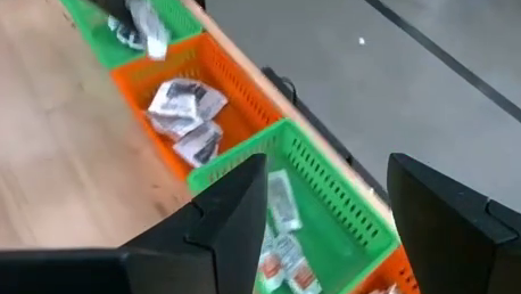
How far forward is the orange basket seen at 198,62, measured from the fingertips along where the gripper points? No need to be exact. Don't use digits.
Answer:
thirty-three centimetres
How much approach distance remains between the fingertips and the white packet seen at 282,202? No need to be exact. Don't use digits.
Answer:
twenty-one centimetres
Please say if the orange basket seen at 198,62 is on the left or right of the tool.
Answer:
left
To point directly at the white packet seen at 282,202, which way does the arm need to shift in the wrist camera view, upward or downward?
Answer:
down
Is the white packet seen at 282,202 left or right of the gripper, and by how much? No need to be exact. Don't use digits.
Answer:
left three centimetres
